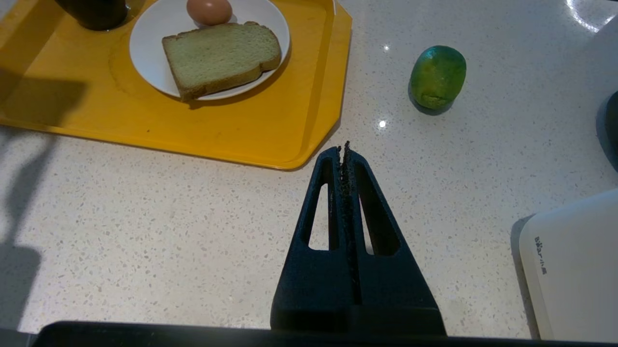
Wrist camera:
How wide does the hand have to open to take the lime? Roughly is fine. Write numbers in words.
Six centimetres
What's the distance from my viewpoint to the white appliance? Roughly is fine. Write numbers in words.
Twenty-four centimetres
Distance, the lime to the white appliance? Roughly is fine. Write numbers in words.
Twenty-one centimetres
